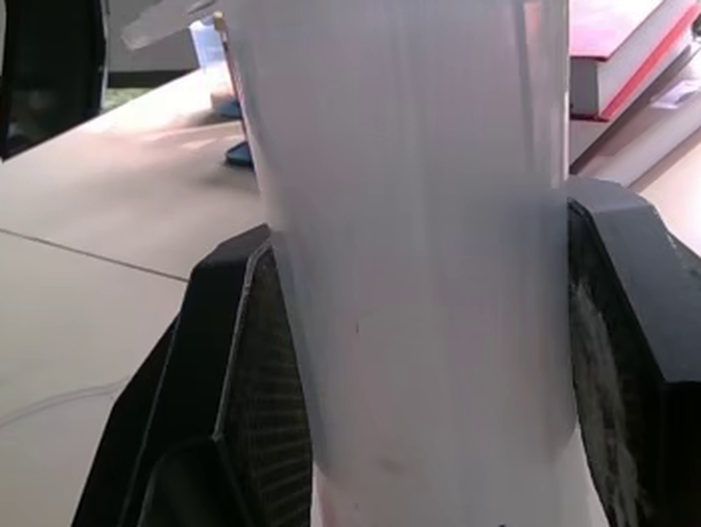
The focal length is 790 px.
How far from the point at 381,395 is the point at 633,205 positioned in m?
0.034

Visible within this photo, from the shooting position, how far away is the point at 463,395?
0.087m

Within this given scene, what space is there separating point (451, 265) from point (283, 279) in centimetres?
1.9

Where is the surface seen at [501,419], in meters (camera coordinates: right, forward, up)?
(0.017, 0.088, -0.017)

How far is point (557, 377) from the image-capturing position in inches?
3.47

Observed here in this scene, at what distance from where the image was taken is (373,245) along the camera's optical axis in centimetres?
8.2

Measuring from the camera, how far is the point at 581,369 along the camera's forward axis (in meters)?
0.085

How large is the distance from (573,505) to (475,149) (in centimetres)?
4.5

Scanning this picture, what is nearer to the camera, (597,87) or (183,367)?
(183,367)

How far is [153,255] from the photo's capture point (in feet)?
1.658

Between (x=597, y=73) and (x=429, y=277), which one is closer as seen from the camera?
(x=429, y=277)

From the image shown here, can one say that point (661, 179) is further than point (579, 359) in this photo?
Yes

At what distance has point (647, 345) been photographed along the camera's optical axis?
0.213 feet

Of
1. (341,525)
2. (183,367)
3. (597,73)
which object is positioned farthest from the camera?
(597,73)

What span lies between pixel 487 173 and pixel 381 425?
0.031 metres

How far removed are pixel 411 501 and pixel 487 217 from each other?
36mm

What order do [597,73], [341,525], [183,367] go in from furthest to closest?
[597,73], [341,525], [183,367]

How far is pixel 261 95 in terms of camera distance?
0.079 metres

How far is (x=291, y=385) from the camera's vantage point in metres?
0.089

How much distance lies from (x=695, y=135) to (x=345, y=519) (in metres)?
0.481

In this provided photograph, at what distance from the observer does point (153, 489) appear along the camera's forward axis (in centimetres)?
6.2

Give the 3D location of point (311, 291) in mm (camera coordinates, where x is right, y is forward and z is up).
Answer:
(-4, 86, -3)

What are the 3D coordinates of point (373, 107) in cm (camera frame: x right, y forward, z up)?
(0.2, 7.6, 1.5)
